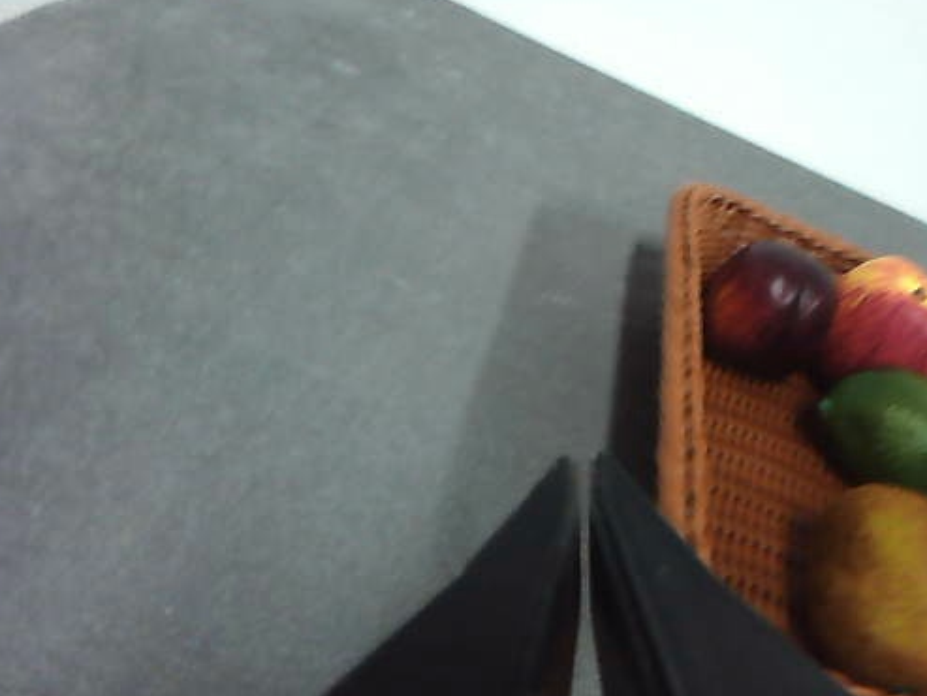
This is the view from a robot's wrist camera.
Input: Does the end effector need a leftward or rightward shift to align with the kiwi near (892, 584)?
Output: Right
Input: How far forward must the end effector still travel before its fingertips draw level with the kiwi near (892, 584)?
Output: 4.7 inches
